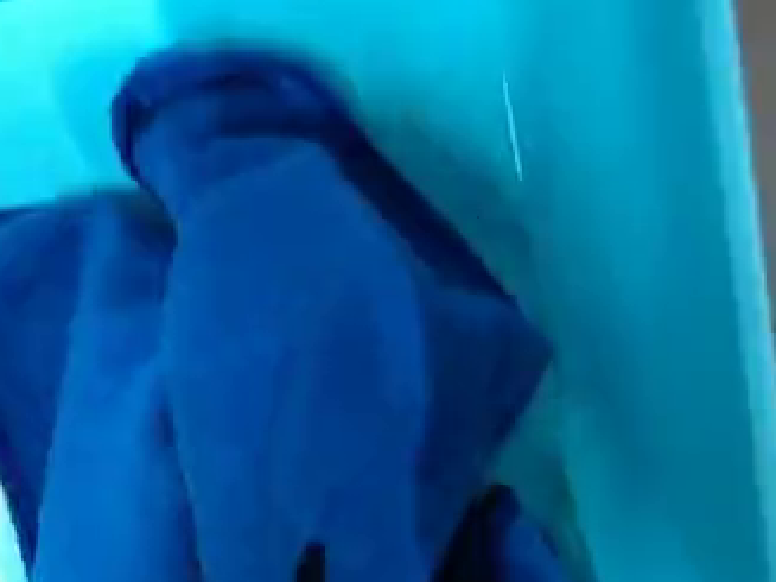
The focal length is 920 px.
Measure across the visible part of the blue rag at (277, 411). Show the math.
True span ≈ 12.5 cm
Endpoints: (10, 506), (527, 324)
Apparent span = √((527 − 10)² + (506 − 324)²) = 548 px
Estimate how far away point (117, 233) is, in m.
0.195
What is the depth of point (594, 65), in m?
0.170
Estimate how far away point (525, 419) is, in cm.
22.2
